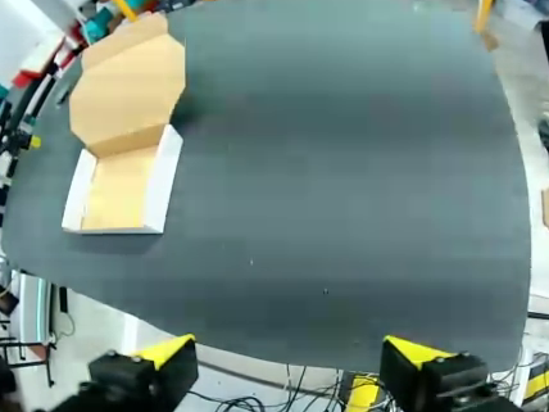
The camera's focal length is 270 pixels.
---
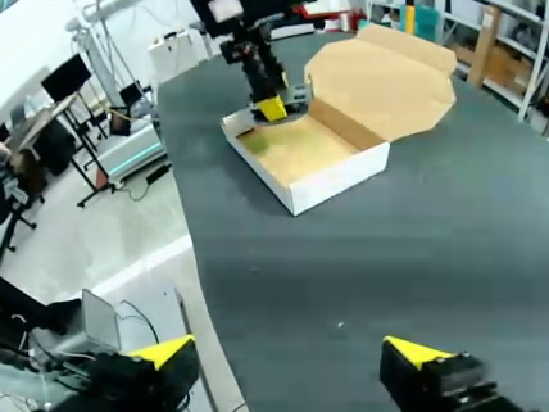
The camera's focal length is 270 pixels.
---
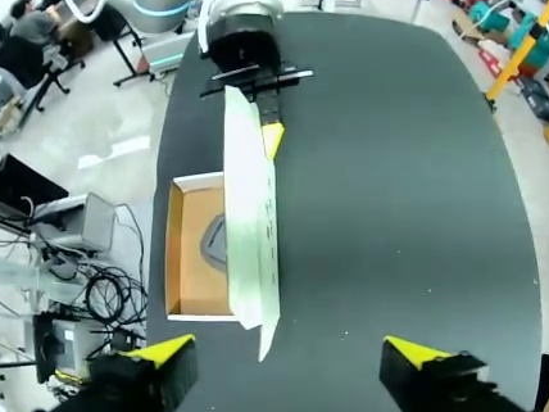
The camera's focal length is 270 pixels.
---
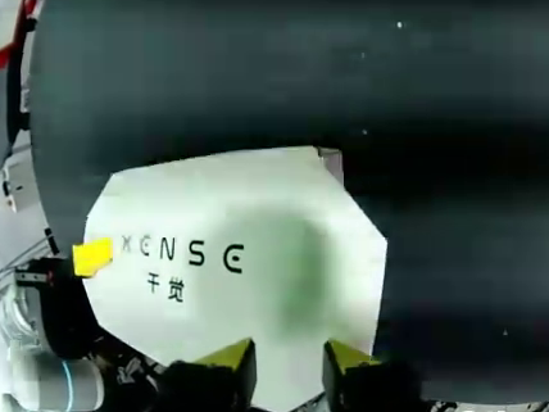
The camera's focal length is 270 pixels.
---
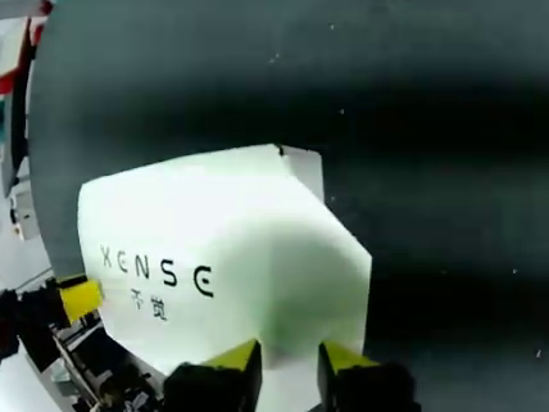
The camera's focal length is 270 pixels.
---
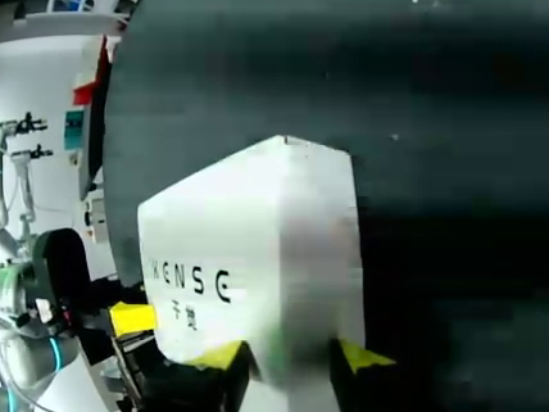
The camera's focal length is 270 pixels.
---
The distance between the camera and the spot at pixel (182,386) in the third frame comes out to 7.8 centimeters.
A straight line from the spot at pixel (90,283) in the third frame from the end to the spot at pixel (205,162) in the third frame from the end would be 18.2 centimeters long.
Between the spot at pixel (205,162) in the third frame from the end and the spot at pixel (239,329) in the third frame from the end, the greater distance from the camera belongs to the spot at pixel (205,162) in the third frame from the end.
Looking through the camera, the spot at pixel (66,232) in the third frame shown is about 90.0 centimeters away.
